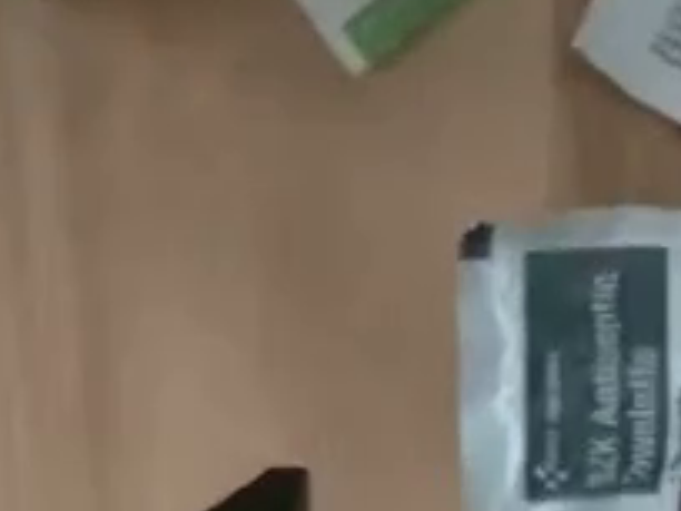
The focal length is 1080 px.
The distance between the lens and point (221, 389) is 16.6 centimeters.
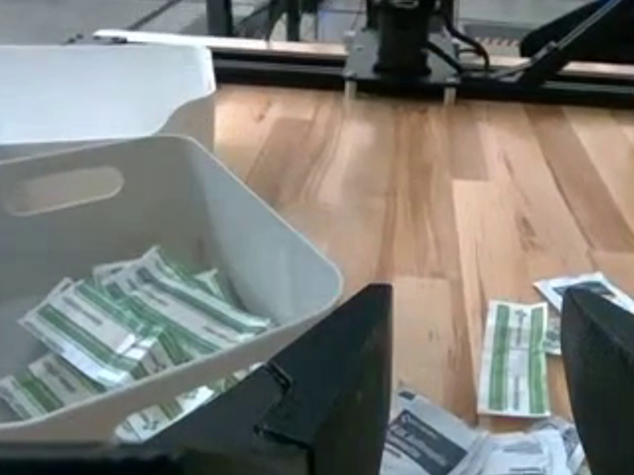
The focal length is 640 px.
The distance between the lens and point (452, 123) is 61.1 centimeters.
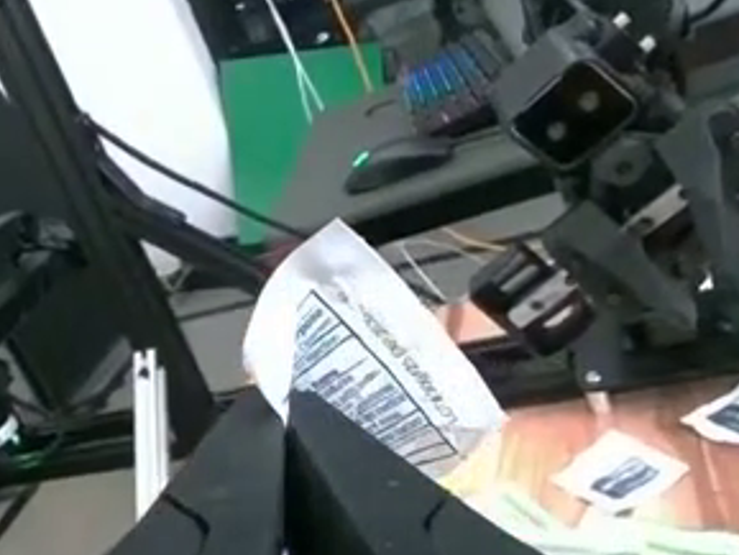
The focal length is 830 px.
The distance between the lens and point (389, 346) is 11.3 centimeters.
